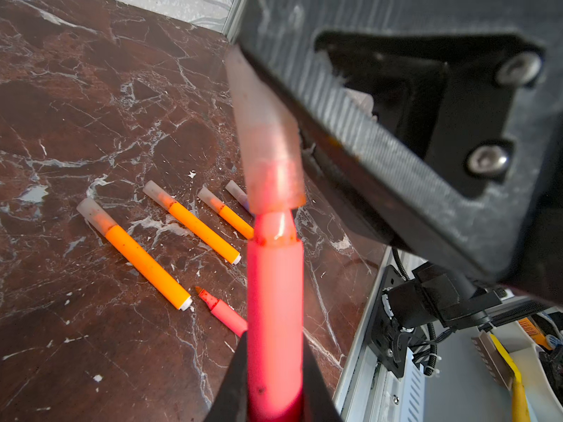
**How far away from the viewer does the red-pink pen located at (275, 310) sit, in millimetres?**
58mm.

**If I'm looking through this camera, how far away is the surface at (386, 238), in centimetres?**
8.1cm or so.

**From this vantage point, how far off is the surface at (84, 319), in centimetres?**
The depth is 18.2cm.

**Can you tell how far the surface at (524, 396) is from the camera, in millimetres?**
I'd say 460mm.

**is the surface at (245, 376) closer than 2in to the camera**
No.

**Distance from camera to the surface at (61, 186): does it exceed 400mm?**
No.

